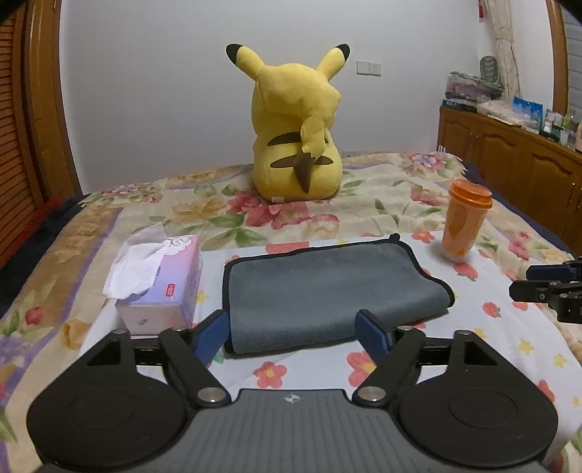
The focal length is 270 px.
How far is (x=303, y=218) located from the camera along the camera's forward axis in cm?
61.2

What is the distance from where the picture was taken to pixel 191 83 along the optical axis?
1.272 metres

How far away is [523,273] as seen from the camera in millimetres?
409

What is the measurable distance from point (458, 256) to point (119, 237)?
2.352 feet

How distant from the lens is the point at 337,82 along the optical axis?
1.426 meters

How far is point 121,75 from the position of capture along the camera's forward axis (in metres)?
1.116

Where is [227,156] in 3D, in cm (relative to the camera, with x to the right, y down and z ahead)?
(-41.1, -58.8, 156.6)

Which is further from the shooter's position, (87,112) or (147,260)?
(87,112)

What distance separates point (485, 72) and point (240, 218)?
7.087ft

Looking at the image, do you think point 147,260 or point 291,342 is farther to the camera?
point 147,260

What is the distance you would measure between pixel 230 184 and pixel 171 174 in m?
1.007

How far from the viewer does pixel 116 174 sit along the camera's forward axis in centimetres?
145.6

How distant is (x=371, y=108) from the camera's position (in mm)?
1548

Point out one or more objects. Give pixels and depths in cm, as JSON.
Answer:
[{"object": "tissue box", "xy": [159, 287], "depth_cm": 29.7}, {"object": "folded grey towel", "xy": [328, 291], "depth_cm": 35.9}, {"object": "bed", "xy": [363, 189], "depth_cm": 74.1}, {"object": "orange cup", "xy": [463, 226], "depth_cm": 39.0}]

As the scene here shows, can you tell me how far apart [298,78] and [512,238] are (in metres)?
0.657

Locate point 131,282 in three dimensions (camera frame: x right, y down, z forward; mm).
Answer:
(-201, 39, 290)

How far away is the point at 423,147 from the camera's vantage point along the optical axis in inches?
68.76

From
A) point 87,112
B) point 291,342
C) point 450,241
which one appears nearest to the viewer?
point 291,342
